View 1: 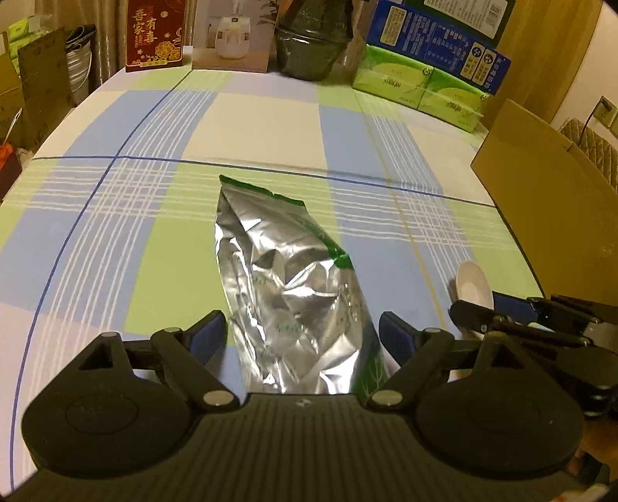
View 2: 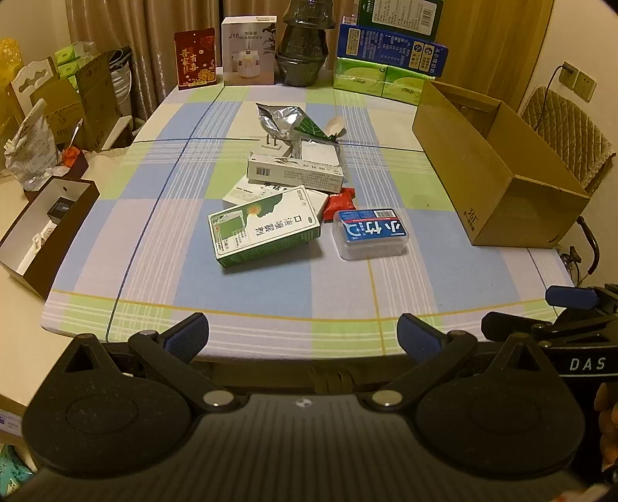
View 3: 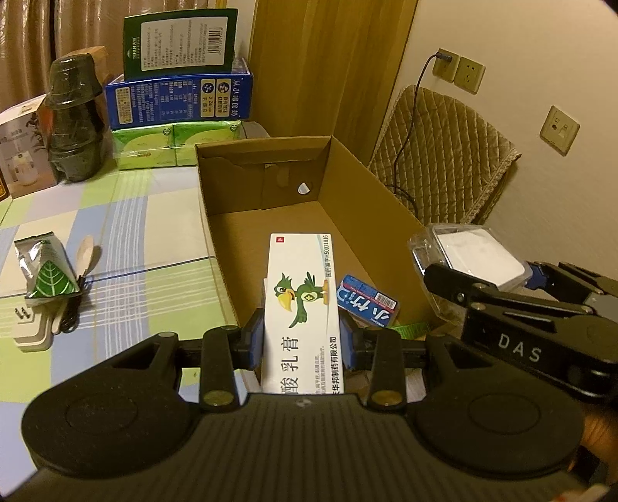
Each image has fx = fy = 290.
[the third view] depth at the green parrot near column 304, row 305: 14.4 cm
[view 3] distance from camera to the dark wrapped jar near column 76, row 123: 37.4 cm
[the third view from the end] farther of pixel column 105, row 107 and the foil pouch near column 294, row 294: Pixel column 105, row 107
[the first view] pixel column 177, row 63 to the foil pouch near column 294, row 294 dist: 47.7 cm
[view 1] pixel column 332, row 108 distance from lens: 38.4 cm
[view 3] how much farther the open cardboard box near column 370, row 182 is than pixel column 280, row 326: 22.6 cm
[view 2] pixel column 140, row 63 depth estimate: 122.8 cm
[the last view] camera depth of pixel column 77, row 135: 38.4 cm
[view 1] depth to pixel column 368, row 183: 28.4 cm
